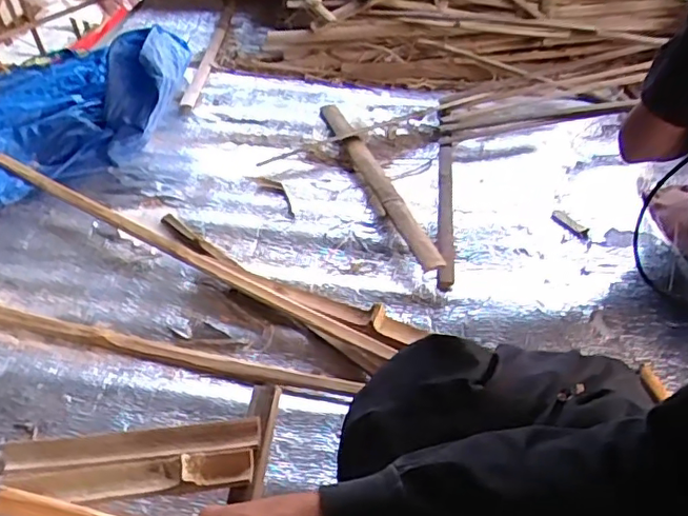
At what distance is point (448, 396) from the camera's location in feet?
1.762

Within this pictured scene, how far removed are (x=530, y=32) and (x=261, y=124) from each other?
0.624m

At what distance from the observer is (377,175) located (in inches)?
39.30

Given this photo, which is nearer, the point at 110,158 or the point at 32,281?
the point at 32,281

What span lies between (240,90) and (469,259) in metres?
0.627

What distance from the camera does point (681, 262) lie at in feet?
2.740

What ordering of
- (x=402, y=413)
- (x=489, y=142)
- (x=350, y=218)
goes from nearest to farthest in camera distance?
(x=402, y=413) → (x=350, y=218) → (x=489, y=142)

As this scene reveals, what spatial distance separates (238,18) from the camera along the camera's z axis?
1.547m

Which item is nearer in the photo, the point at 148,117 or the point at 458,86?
the point at 148,117

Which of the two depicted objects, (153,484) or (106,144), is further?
(106,144)

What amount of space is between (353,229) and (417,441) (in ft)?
1.538

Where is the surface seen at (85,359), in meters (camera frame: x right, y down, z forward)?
(-0.326, 0.128, 0.759)

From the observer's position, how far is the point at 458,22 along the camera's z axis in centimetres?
131.2

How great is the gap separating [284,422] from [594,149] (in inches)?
30.14

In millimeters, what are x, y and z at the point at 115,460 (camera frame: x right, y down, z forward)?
(-215, 190, 565)

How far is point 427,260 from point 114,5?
1.770m

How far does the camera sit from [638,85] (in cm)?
113.7

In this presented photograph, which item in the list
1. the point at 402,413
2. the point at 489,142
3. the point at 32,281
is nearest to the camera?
the point at 402,413

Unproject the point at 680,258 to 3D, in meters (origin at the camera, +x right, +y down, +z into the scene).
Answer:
(0.469, 0.001, 0.839)

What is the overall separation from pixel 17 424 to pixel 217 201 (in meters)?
0.441

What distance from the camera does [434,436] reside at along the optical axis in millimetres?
518

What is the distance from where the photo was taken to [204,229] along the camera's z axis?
93.6 cm

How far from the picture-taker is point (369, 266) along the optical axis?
2.931 feet
